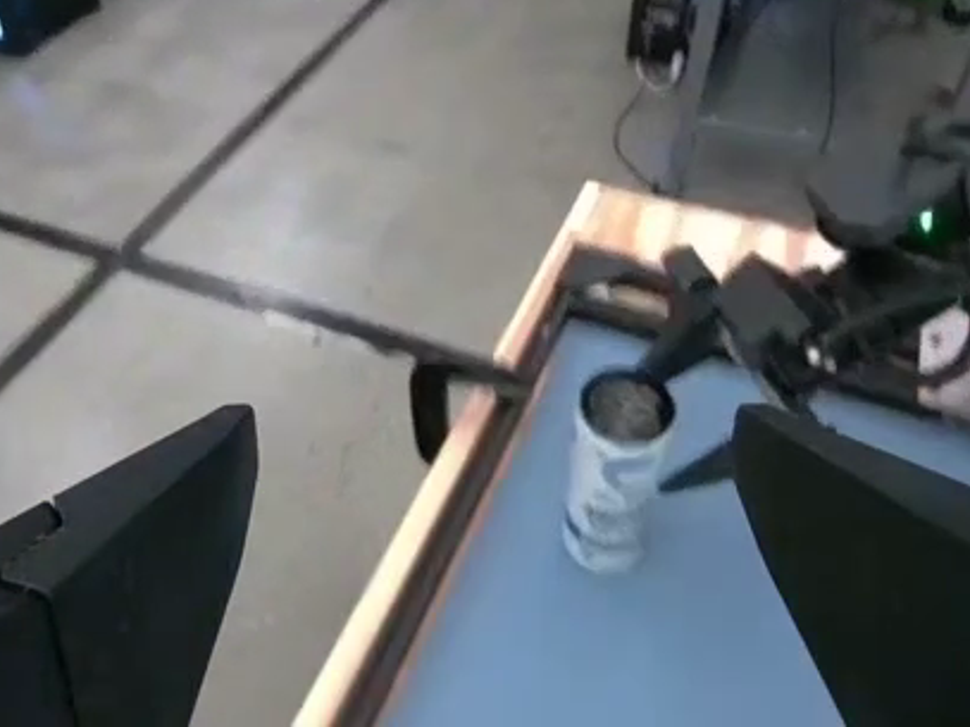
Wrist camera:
<question>540 mm forward along the gripper axis — would that still leave it short of the slim silver canned beverage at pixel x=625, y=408?</question>
<answer>no</answer>
<question>Left or right of the gripper: the slim silver canned beverage?</question>
<answer>right</answer>
